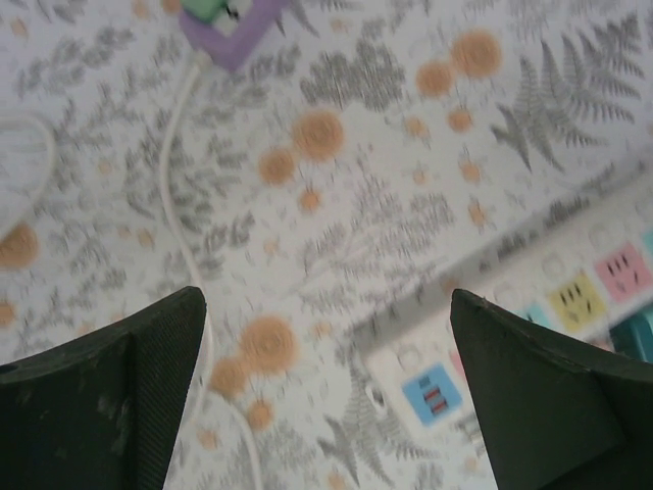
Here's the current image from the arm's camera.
Question: To spot the purple socket strip at [228, 51] near the end of an edge-to-edge sweep of the photo, should the sweep begin at the right or left edge?
A: right
B: left
Answer: A

Question: If you slide a sheet of paper up over the printed photo from its bottom edge, which of the white power strip at [582, 280] or the purple socket strip at [228, 51] gets hidden first?
A: the purple socket strip
B: the white power strip
Answer: B

Question: If I crop the image to keep only what lies right of the gripper, will the purple socket strip at [228, 51] still be in the crop?
A: no
B: yes
Answer: A

Question: If you read the image row by row starting at the top edge, which of the white power strip at [582, 280] or the purple socket strip at [228, 51] comes up first?
A: the purple socket strip
B: the white power strip
Answer: A

Question: Would the white power strip at [582, 280] get closer to the centre if the camera's view shifted left?
A: yes
B: no
Answer: B

Question: Which direction, left or right, do you sweep the white power strip at [582, 280] to get it farther from the gripper, as the camera sees it?
A: right
B: left
Answer: A

